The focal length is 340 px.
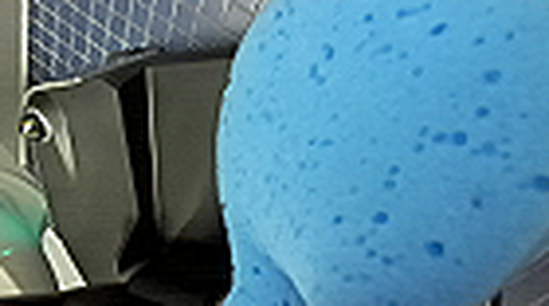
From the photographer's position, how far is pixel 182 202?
1.582ft

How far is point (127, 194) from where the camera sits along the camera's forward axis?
1.558ft

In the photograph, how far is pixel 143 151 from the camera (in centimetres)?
46.9

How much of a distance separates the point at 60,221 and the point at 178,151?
28.9cm

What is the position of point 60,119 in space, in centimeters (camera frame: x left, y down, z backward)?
(30.8, -4.8, -50.2)

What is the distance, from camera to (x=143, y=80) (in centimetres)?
45.8

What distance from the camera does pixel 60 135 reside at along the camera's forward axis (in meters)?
0.511

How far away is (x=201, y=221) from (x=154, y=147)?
0.122 meters

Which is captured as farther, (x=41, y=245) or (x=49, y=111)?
(x=41, y=245)

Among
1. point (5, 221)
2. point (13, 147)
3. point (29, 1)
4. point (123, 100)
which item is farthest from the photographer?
point (13, 147)

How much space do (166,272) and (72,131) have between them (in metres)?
0.245

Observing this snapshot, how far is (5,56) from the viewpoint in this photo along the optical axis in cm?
91.8

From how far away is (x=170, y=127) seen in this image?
18.08 inches

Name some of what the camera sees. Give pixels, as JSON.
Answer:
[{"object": "sponge", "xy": [405, 139]}]

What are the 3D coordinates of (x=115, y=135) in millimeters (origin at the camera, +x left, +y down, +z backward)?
(207, -23, -454)

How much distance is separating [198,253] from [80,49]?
648 millimetres

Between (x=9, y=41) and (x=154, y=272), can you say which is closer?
(x=154, y=272)

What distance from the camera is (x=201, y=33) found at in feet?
2.190
